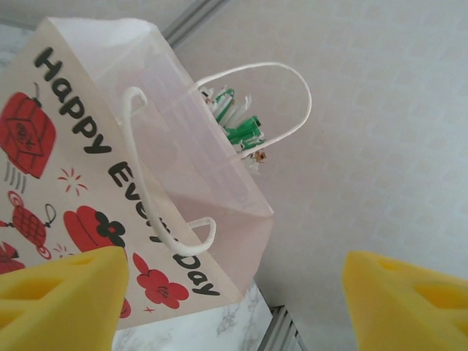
- If the frame stays fixed, which way must the picture move to put the bag seen at (111, 137) in the centre, left or right?
- Right.
- If the bag seen at (111, 137) were shoved to the left across the picture, would it head toward the middle or the edge?
- The edge.
